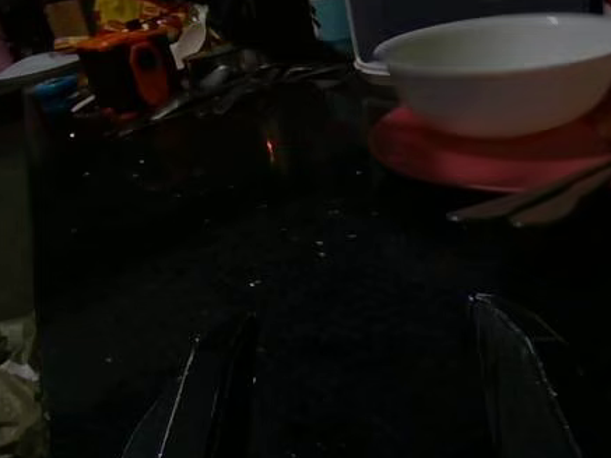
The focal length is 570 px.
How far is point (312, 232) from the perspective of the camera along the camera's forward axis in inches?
11.32

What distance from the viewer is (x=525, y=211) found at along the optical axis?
0.225 meters

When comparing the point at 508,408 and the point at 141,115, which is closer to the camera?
the point at 508,408

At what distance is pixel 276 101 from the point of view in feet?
1.896

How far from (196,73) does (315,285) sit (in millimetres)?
572

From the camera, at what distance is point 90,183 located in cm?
45.0

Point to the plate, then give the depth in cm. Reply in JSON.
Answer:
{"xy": [575, 137], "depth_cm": 32.1}

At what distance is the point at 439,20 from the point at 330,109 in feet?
0.425

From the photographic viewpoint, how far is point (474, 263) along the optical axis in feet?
0.751

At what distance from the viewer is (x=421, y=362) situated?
0.606 ft

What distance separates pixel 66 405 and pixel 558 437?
18.6 cm

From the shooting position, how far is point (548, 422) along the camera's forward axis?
0.075 metres

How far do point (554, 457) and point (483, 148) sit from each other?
0.937ft

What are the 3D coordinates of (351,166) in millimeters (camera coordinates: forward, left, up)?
(360, -29, 40)

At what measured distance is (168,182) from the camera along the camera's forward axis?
411 mm

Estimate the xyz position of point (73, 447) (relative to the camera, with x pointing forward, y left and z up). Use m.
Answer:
(0.187, 0.076, -0.072)

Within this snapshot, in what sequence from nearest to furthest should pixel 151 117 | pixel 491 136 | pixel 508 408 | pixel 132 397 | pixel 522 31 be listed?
1. pixel 508 408
2. pixel 132 397
3. pixel 491 136
4. pixel 522 31
5. pixel 151 117

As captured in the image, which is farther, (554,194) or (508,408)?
(554,194)
